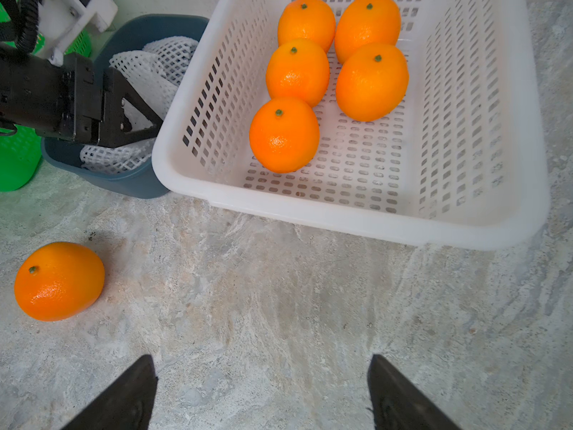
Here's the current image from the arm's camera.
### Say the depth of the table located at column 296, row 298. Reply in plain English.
Roughly 24.3 centimetres from the viewpoint.

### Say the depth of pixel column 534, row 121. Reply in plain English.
Roughly 18.3 centimetres from the viewpoint.

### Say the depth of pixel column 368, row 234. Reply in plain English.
Roughly 16.1 centimetres from the viewpoint.

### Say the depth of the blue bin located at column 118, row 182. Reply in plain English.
Roughly 24.0 centimetres from the viewpoint.

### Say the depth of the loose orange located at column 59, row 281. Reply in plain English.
Roughly 20.6 centimetres from the viewpoint.

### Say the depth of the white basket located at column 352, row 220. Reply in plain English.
Roughly 16.3 centimetres from the viewpoint.

